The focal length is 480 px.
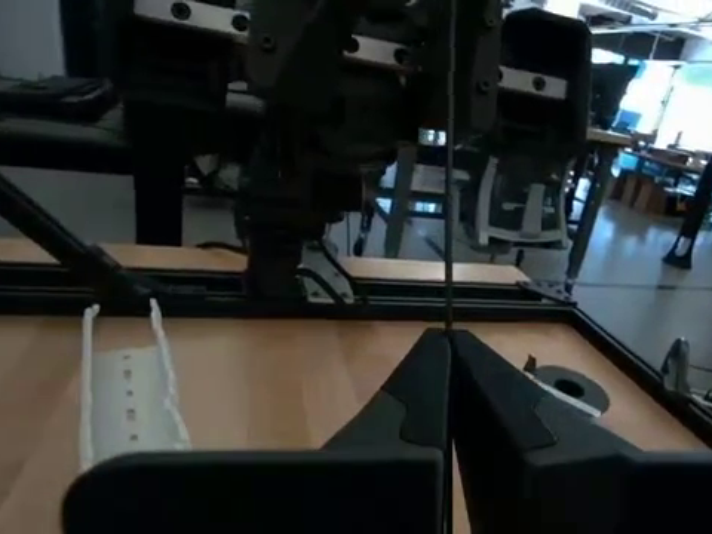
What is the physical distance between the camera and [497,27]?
0.187 m

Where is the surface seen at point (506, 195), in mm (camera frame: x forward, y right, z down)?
(2151, 692, -330)

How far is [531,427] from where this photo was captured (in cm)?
6.1

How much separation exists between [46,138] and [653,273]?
376.0cm

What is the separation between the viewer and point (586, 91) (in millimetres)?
209

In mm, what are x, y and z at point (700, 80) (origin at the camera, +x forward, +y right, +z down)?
(4077, 3157, -1711)

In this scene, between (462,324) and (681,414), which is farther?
(462,324)

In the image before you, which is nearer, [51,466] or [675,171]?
[51,466]

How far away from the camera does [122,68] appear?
18.4cm

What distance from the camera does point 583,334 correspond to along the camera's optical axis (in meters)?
0.553

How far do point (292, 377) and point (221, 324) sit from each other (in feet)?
0.358

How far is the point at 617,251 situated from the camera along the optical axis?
3782 mm

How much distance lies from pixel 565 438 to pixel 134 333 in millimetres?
448

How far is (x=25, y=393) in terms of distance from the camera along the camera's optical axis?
363mm

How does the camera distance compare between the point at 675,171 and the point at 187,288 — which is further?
the point at 675,171

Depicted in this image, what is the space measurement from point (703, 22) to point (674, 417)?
524.6cm

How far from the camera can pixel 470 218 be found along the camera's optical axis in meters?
2.230

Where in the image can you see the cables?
(448, 327)
